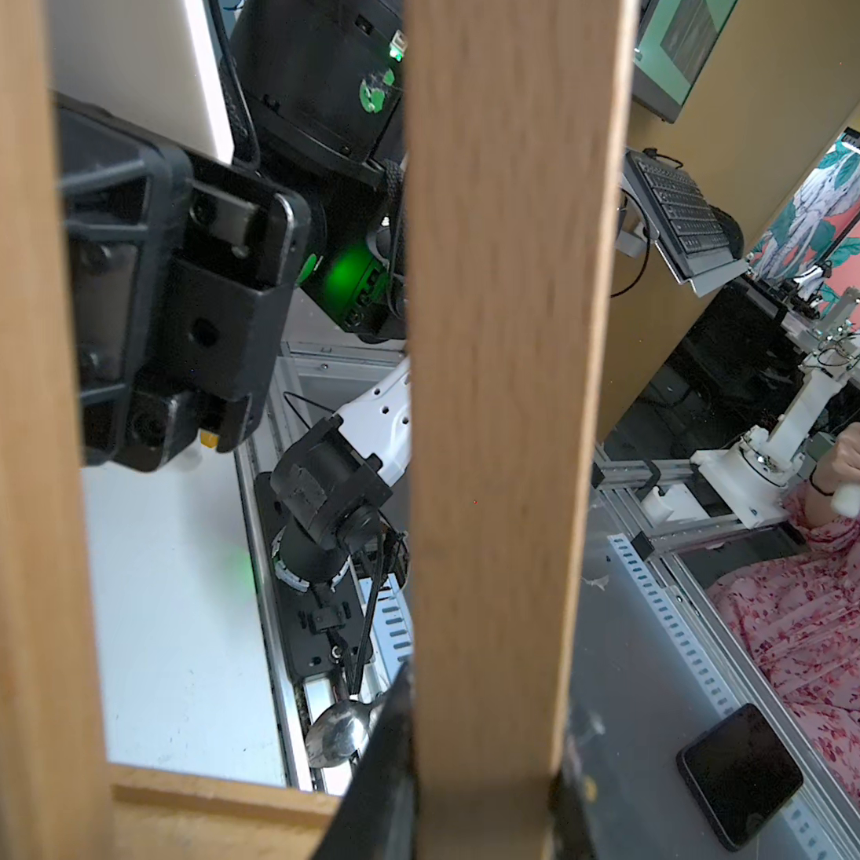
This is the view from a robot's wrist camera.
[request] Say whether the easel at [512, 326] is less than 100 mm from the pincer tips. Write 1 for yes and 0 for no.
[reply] 1
